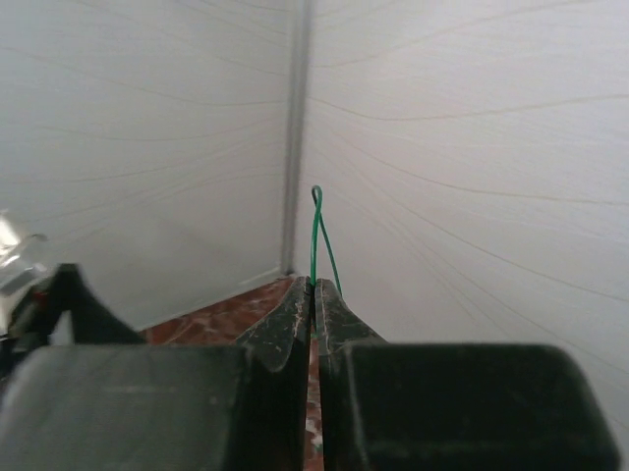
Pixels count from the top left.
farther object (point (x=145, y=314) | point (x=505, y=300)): point (x=145, y=314)
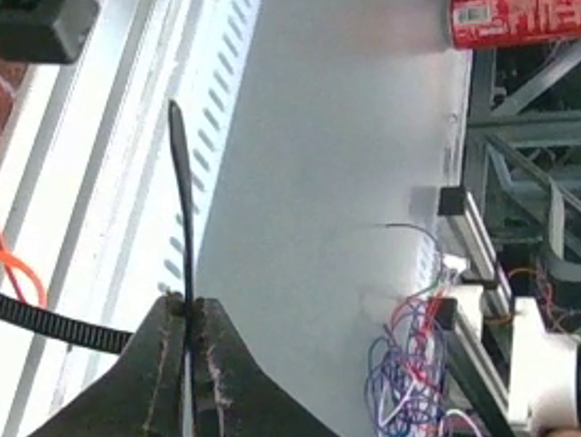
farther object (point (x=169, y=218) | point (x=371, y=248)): point (x=371, y=248)
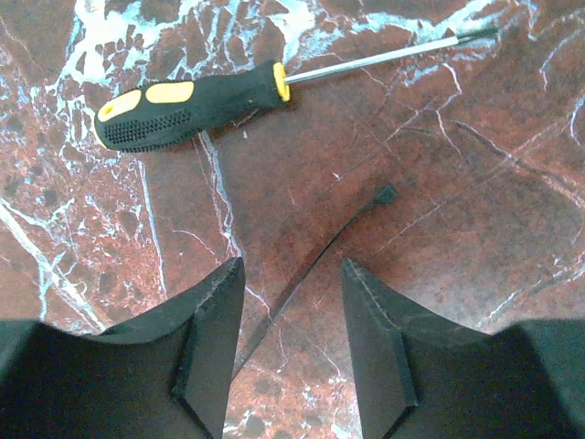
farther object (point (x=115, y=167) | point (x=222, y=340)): point (x=115, y=167)
